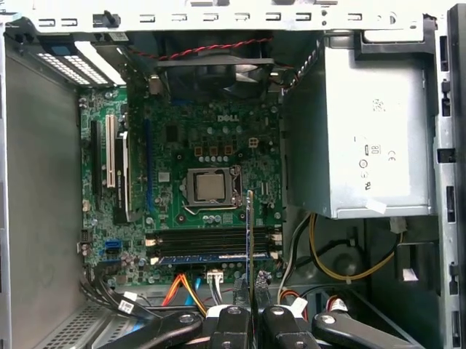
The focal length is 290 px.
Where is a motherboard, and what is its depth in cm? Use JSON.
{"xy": [172, 167], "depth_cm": 35.4}
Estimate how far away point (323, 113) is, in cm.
22.6
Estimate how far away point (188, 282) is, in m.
0.321
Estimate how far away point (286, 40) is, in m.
0.223
